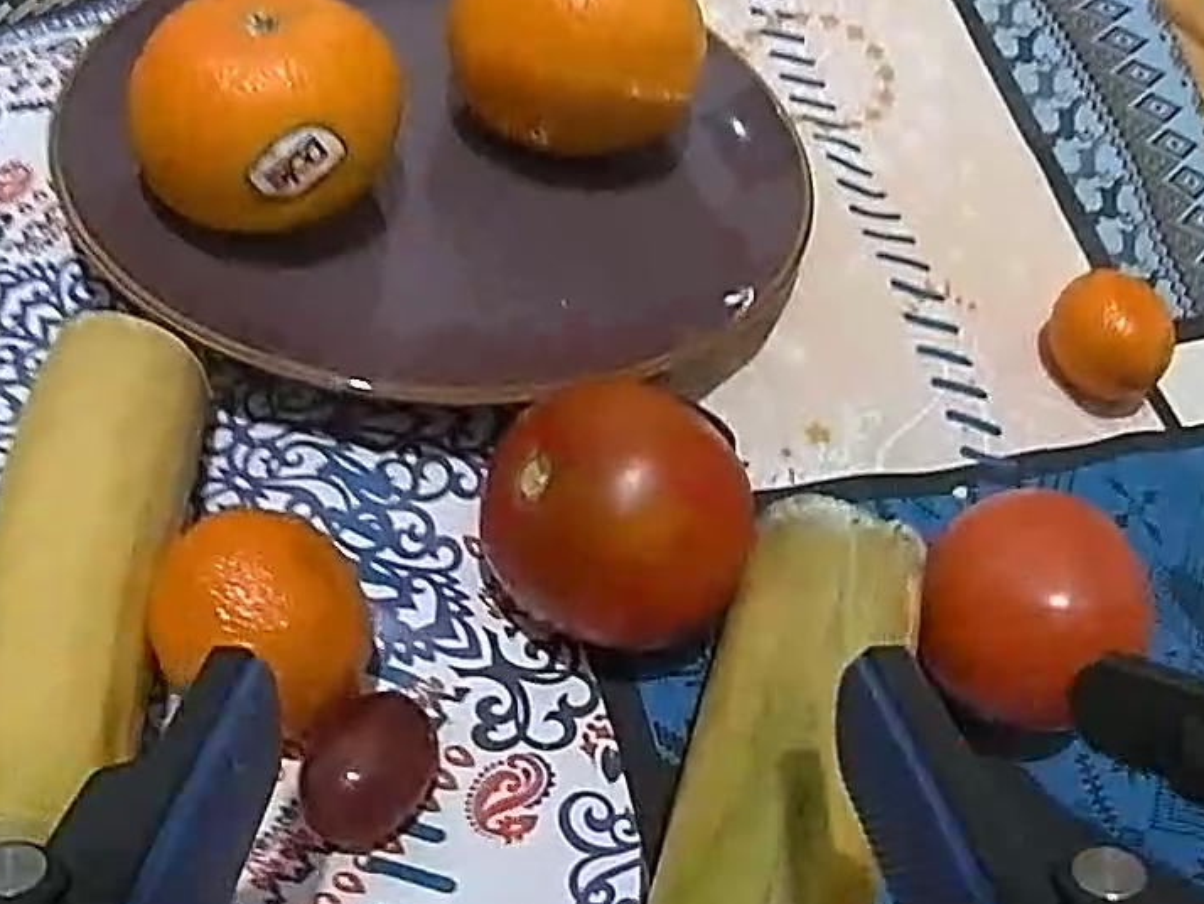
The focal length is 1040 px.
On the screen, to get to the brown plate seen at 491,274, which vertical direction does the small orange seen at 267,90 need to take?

down

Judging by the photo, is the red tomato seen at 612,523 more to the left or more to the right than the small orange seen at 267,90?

right

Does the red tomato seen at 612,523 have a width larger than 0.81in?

yes

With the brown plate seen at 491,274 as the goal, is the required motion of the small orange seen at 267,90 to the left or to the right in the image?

right

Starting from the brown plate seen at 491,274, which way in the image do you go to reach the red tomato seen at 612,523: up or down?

down

